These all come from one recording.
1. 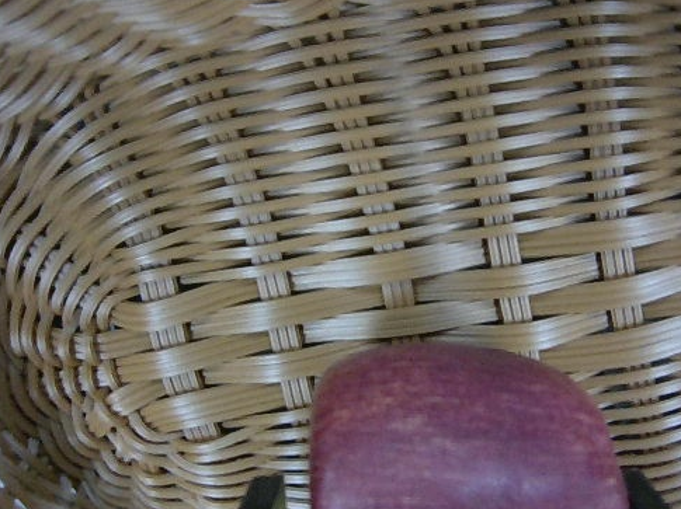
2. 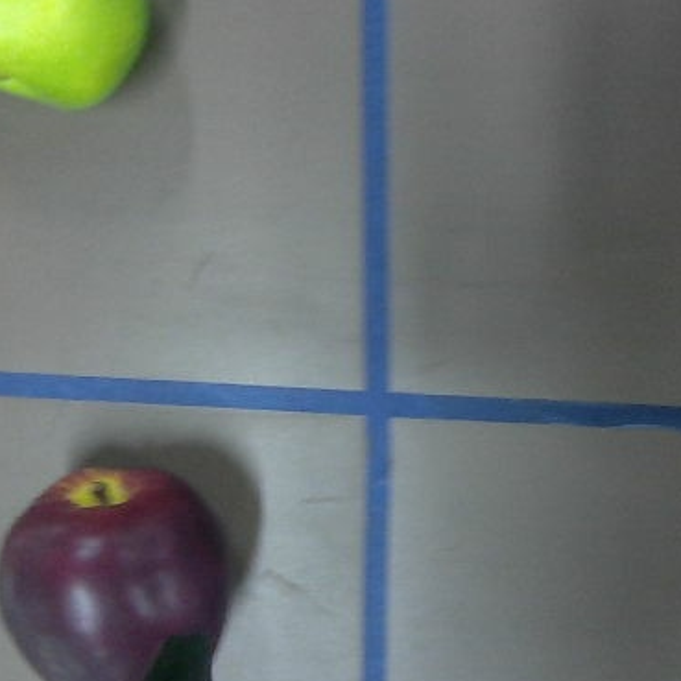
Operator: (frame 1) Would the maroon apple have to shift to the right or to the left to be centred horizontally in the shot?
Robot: Left
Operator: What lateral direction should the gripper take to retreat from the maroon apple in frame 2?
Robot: Right
